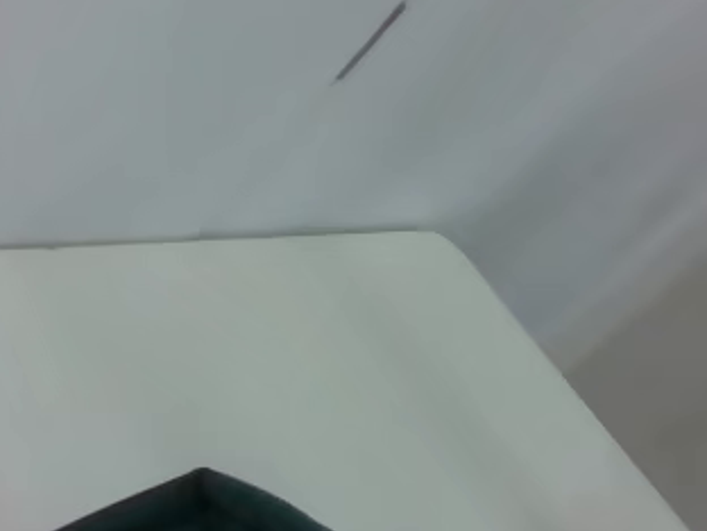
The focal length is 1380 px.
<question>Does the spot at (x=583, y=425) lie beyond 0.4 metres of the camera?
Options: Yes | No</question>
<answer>Yes</answer>
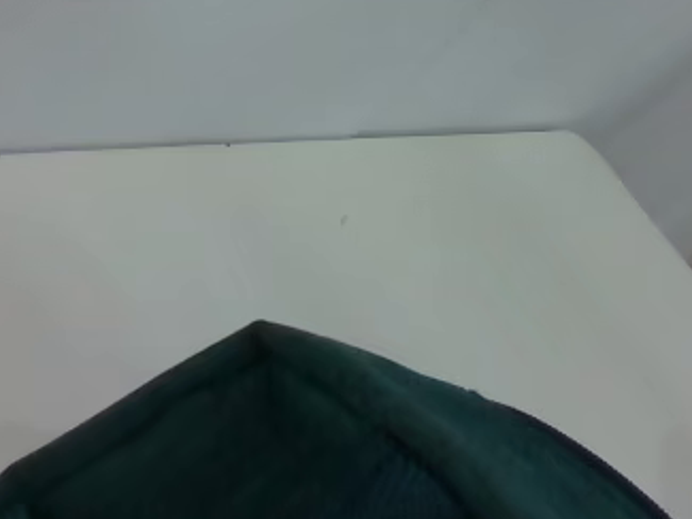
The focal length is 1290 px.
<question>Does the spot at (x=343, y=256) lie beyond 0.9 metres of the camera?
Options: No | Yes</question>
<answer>No</answer>
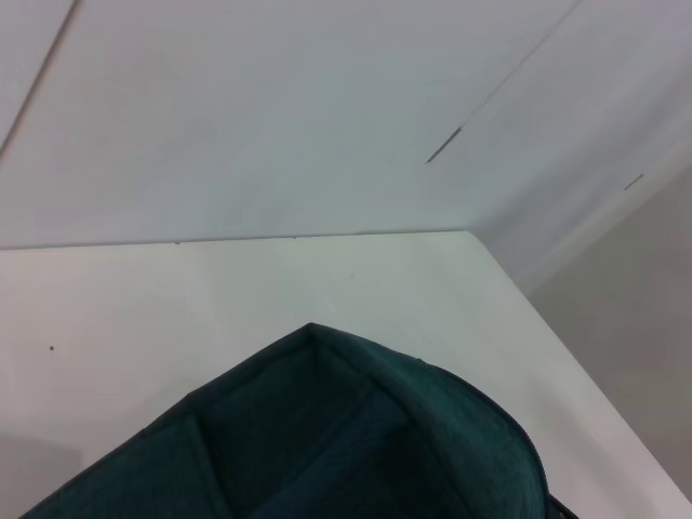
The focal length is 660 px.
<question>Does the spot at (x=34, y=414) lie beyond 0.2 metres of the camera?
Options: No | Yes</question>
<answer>Yes</answer>
